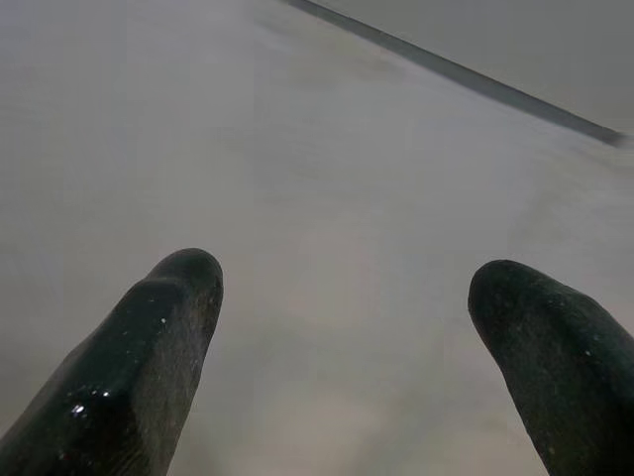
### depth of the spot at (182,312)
approximately 7cm

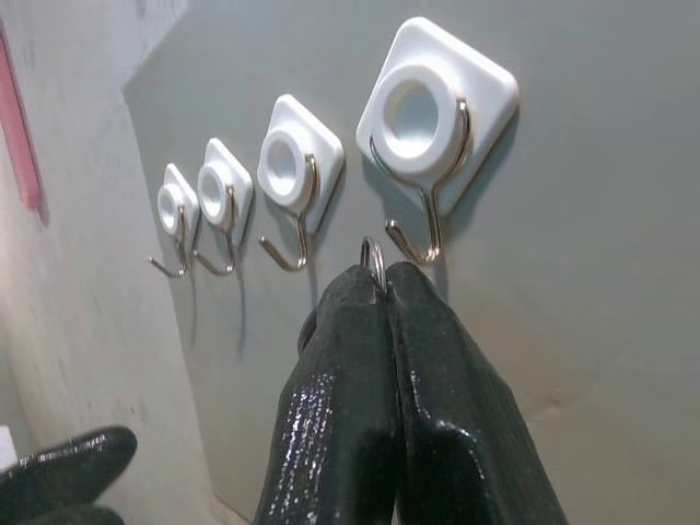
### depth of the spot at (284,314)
approximately 20cm

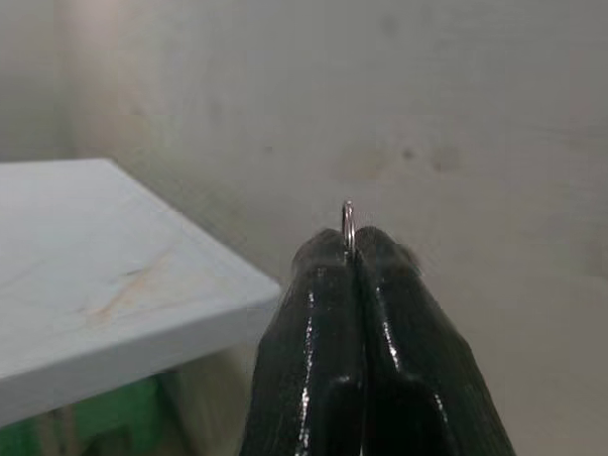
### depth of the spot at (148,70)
approximately 89cm

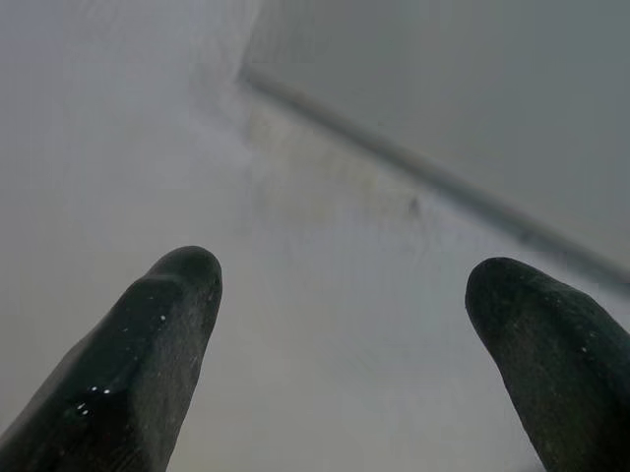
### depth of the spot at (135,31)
approximately 15cm

